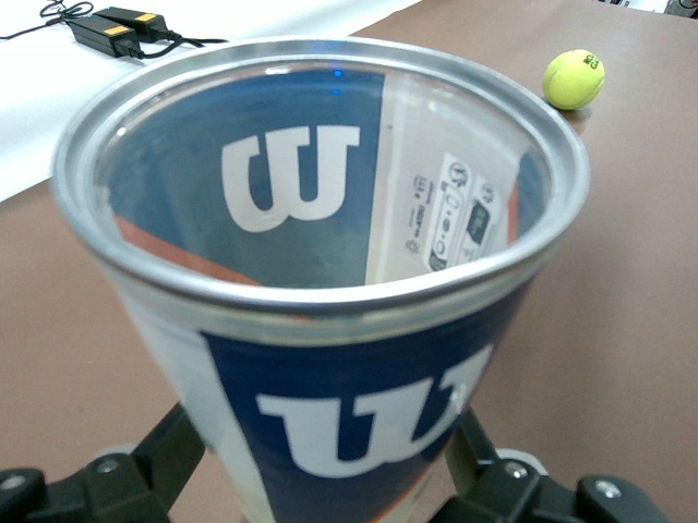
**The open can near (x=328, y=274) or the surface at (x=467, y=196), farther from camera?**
My answer is the open can near (x=328, y=274).

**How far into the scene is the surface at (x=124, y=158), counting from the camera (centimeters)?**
About 9 centimeters.

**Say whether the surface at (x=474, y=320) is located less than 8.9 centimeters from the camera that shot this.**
Yes

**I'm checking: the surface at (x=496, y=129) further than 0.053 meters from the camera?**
Yes

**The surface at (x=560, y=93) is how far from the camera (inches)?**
It's 19 inches away.

